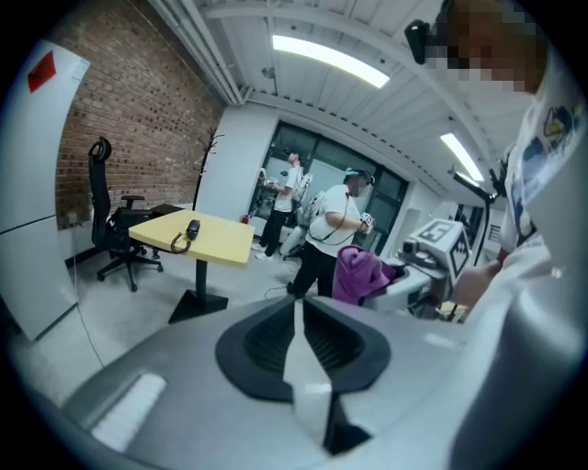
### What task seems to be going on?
Handling a purple cloth with handheld devices

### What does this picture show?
A fisheye view of a room with a brick wall, a yellow-topped table, a black office chair and several people, some working with handheld devices near a purple cloth.

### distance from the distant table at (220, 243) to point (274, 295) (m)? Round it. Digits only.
1.1

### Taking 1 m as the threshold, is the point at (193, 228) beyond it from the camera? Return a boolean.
False

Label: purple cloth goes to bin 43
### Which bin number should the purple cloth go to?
The purple cloth should go to bin 43.

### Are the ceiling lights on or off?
The ceiling lights are on.

